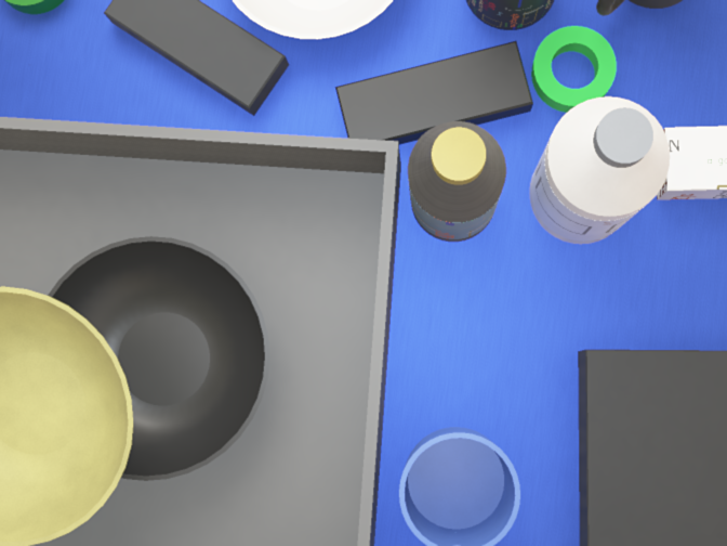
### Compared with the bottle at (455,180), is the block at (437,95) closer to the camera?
no

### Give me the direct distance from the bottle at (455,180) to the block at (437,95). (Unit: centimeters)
14.9 cm

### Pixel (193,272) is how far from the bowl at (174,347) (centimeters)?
5.4 cm

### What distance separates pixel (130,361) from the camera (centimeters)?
75.1 cm

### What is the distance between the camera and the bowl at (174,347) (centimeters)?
75.0 cm

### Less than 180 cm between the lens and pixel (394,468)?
yes

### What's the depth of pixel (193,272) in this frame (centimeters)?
73.9 cm

